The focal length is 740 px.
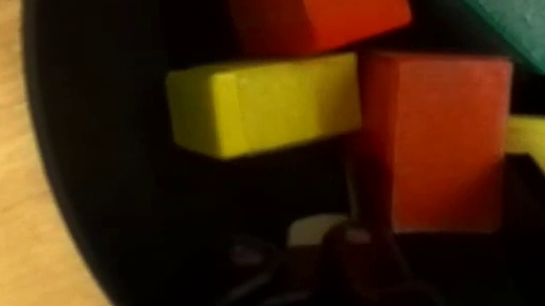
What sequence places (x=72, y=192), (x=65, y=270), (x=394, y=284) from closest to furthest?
(x=394, y=284), (x=72, y=192), (x=65, y=270)

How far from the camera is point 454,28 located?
6.58 inches

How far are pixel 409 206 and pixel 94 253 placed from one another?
0.207ft

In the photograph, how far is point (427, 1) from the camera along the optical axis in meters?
0.166

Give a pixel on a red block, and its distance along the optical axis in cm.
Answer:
(444, 143), 15.3 cm

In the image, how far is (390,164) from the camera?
0.152 metres

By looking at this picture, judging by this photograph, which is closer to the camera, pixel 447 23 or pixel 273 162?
pixel 447 23

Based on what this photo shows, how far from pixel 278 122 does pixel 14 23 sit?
80mm

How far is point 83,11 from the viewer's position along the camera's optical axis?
0.146 metres

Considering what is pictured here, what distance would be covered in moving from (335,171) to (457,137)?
47mm

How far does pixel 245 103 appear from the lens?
5.85 inches

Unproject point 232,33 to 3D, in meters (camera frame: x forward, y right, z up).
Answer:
(0.178, -0.009, 0.029)

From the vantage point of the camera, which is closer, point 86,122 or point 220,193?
point 86,122

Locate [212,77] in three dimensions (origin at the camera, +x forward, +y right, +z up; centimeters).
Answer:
(14.5, -1.2, 1.5)

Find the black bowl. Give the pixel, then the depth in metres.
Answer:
(100, 28), 0.152 metres

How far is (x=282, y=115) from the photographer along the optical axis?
15.1 centimetres

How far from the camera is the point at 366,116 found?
0.160 meters

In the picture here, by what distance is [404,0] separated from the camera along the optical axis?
14.9 centimetres
